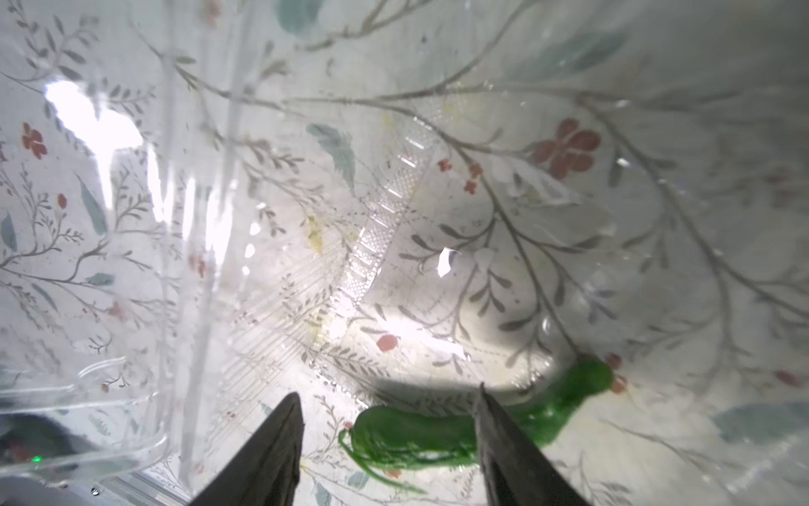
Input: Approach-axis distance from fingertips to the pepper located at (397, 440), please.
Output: 0.6in
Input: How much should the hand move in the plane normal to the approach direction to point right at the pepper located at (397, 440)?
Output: 0.1in right / 1.6in down
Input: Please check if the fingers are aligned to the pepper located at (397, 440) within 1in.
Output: No
